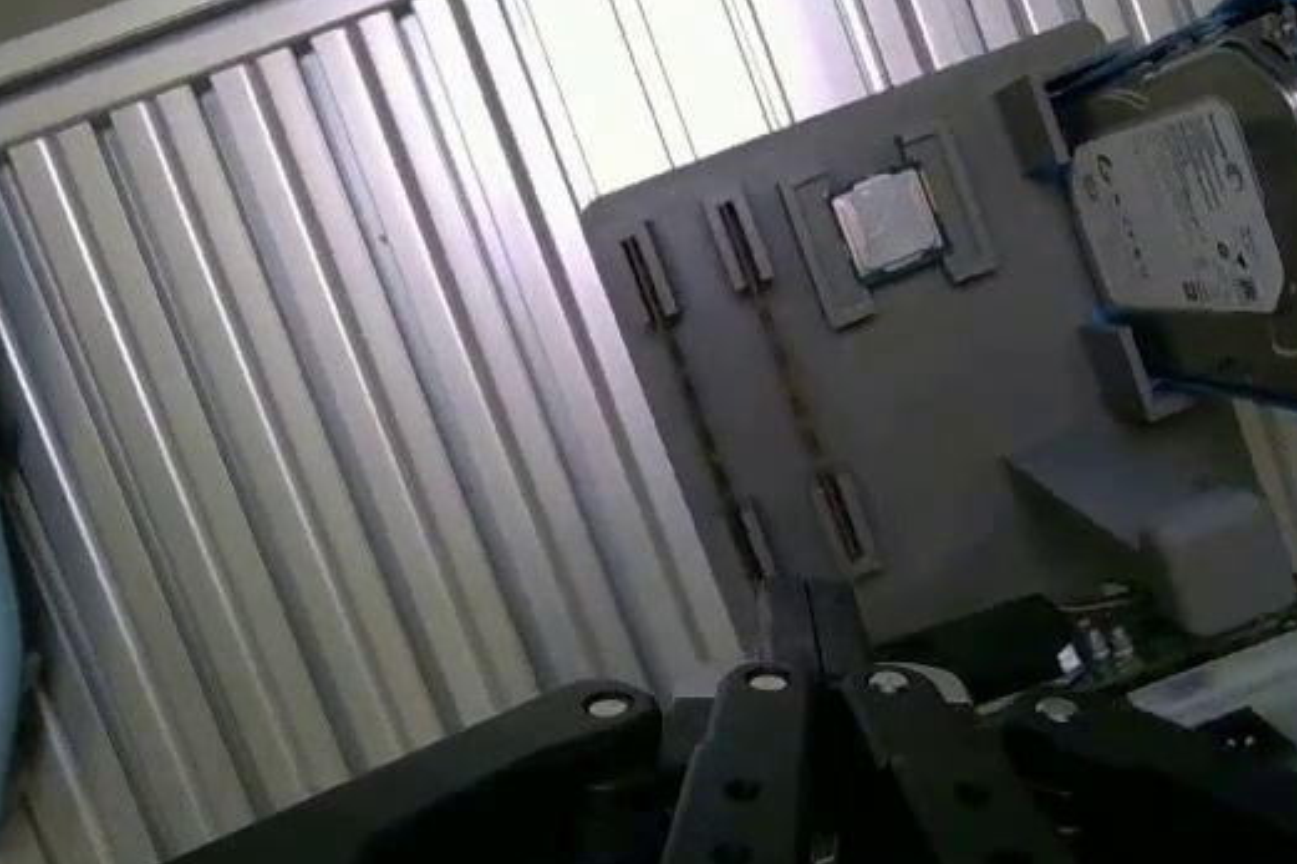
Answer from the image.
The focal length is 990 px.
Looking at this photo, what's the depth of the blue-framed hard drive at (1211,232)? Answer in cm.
about 27.3 cm
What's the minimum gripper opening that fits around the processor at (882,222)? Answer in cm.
about 3.4 cm
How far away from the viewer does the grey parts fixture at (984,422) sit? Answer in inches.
about 14.4 in
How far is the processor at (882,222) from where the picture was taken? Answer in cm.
about 35.1 cm
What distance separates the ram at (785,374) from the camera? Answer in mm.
about 363 mm
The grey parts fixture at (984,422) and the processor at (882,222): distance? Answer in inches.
about 3.3 in
